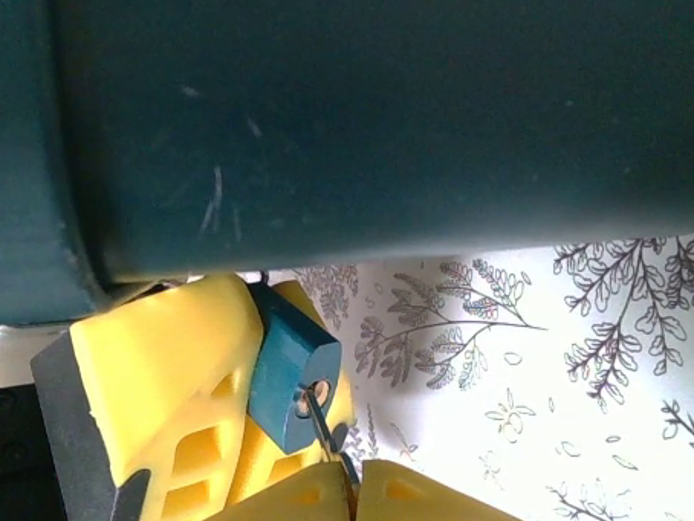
Seen from the camera, the spot at (418, 136) lies at a depth of 52 mm.
In camera coordinates, the spot at (225, 28) has a depth of 48 mm.
The distance of the spot at (338, 289) from the spot at (567, 501) is about 129 mm.
